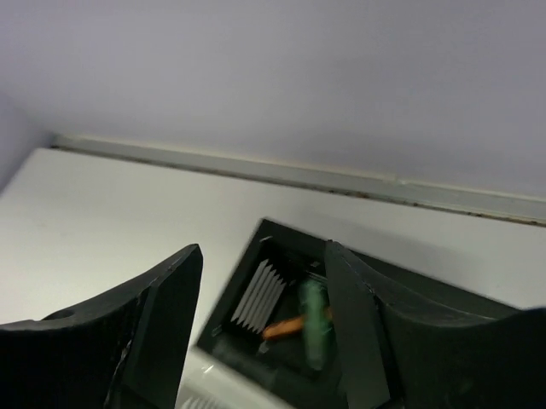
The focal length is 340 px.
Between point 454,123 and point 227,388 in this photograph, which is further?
point 454,123

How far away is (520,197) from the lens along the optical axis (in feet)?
1.163

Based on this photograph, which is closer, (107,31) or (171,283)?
(171,283)

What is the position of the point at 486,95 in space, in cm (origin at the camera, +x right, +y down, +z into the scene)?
(17.3, -9.1, 27.3)

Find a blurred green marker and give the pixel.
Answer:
(315,322)

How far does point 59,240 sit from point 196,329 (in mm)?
258

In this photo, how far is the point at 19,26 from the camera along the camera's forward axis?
39.7cm

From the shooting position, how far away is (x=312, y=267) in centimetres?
24.1

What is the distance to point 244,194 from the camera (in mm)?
429

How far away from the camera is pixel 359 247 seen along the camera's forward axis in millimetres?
359

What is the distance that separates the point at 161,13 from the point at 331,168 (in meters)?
0.252

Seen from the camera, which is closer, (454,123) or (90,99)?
(454,123)

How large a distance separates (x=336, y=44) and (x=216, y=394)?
275 mm

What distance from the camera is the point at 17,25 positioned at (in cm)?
39.4

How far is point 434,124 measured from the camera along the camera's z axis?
0.317 metres

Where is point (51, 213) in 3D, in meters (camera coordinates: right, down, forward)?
(-0.332, 0.010, 0.497)

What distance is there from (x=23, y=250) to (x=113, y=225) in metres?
0.143

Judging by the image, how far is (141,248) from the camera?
0.427 m
